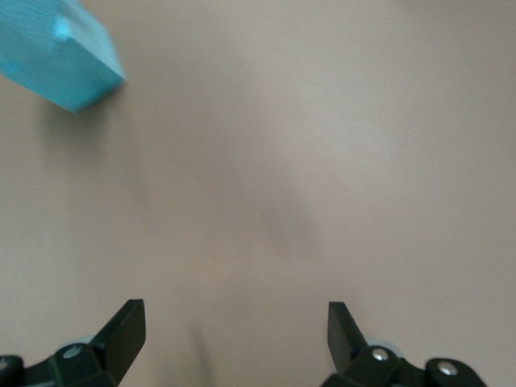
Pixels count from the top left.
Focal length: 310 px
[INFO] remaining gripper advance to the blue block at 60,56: 9.2 centimeters
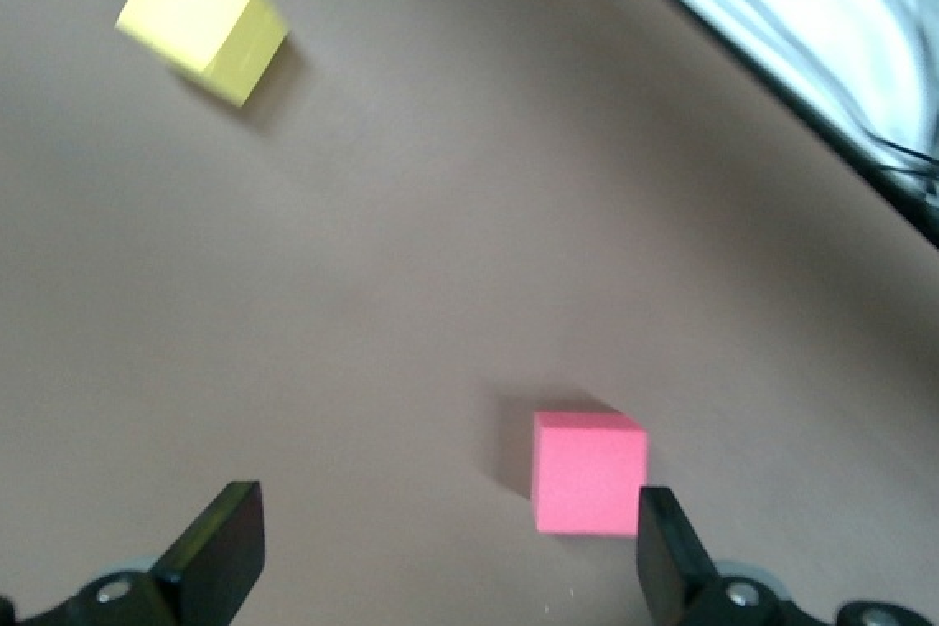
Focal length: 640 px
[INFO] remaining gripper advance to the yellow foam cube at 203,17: 23.2 centimeters
